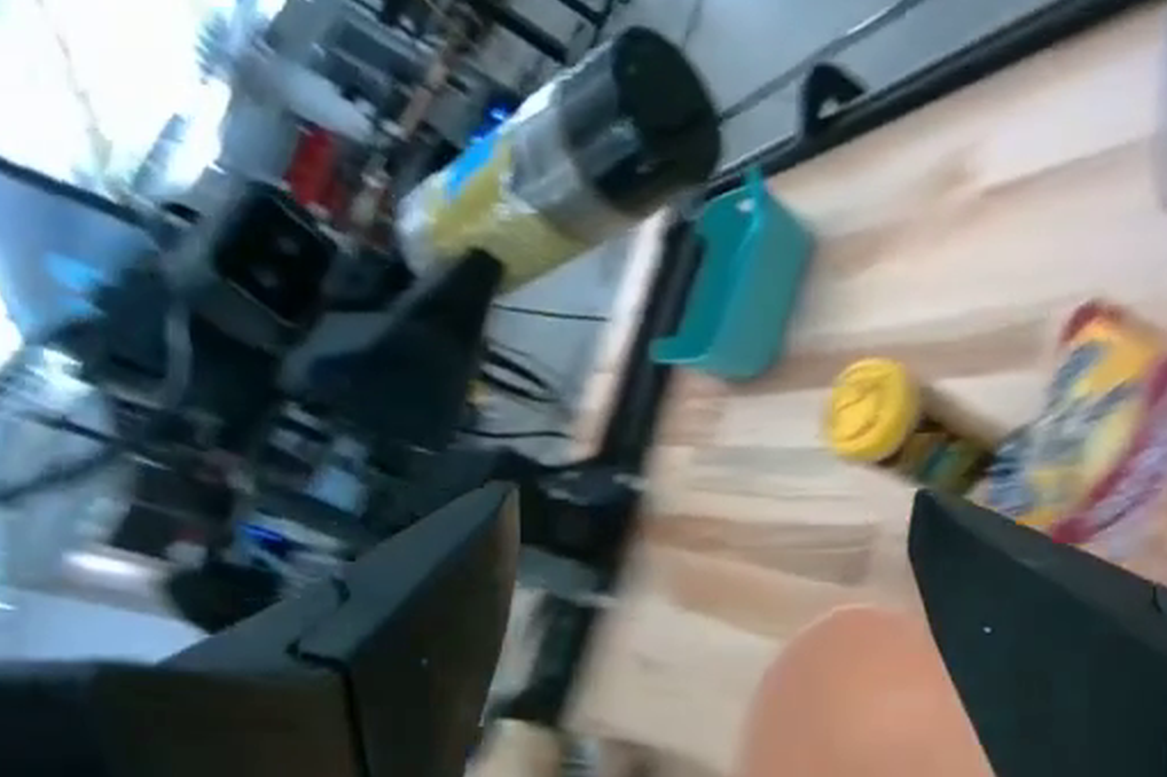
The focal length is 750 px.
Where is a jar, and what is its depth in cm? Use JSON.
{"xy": [558, 161], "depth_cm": 19.4}
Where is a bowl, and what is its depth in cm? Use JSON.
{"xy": [856, 709], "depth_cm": 36.1}
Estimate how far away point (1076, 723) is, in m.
0.071
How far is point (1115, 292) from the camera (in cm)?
37.4
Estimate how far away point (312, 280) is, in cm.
30.1
